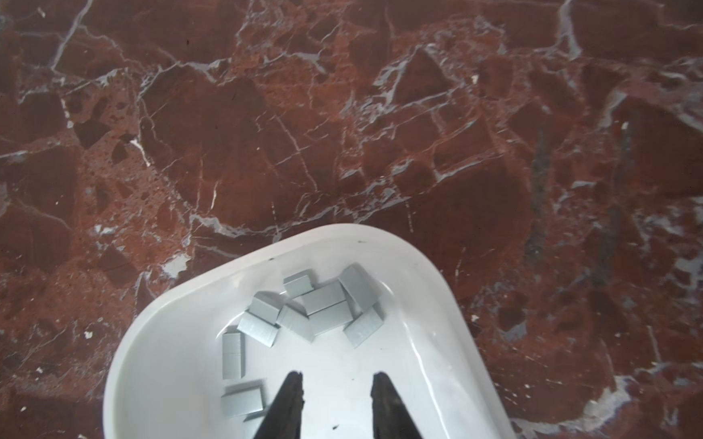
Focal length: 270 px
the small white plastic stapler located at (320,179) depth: Not visible.
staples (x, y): (316,308)
